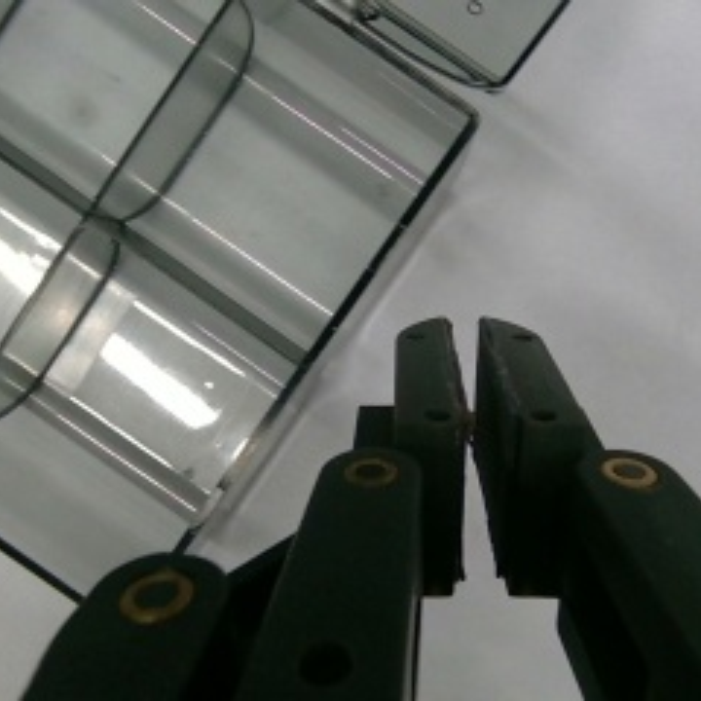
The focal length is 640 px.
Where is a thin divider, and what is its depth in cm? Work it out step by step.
Location: (56, 308)
Opposite edges: (19, 319), (60, 346)
Apparent span = √((60 − 19)² + (346 − 319)²) = 49 px
Physical span ≈ 1.3 cm
Depth = focal length × physical span / apparent span = 640 × 1.3 / 49 = 17.0 cm
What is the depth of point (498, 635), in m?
0.17
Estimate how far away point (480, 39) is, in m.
0.16
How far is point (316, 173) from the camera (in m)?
0.16
